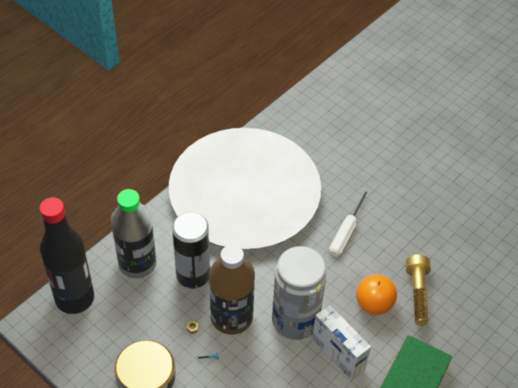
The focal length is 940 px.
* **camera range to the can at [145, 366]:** 1.3 metres.
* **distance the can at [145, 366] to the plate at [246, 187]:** 0.4 metres.
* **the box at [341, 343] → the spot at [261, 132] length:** 0.4 metres.
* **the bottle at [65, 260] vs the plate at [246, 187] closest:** The bottle.
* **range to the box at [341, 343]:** 1.3 metres.
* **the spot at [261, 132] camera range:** 1.6 metres.
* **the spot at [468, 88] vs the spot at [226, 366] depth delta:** 0.3 metres.
